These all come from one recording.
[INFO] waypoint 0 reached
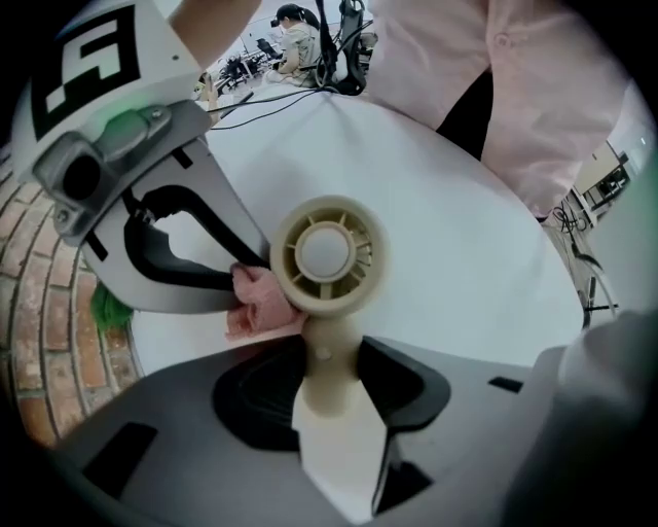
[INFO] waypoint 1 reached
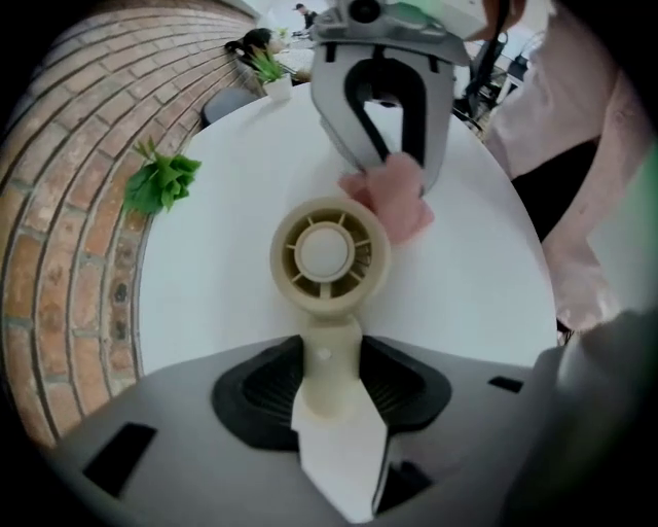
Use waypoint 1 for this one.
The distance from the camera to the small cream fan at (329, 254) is 8.6 centimeters.
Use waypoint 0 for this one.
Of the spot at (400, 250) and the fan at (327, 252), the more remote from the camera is the spot at (400, 250).
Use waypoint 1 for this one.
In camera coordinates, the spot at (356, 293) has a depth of 7.8 centimeters.
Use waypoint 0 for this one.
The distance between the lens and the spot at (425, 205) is 12.7 centimeters.
